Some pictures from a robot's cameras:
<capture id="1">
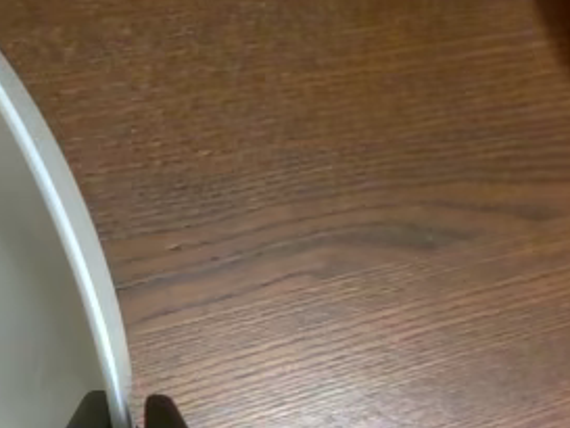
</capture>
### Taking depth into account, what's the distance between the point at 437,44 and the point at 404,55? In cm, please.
1.5 cm.

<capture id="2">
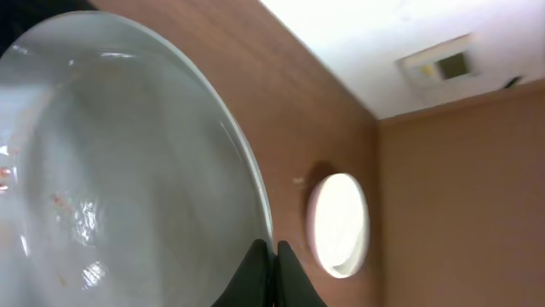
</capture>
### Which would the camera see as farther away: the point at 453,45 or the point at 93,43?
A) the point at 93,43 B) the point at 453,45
B)

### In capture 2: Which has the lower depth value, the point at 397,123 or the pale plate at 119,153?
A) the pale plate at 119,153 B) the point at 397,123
A)

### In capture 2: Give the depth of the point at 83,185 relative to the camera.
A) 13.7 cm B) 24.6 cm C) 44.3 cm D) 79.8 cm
A)

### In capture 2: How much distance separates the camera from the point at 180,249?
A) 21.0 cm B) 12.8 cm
B)

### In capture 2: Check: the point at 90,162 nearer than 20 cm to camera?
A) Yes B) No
A)

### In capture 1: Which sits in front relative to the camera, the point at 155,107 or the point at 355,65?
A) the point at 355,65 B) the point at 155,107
B)

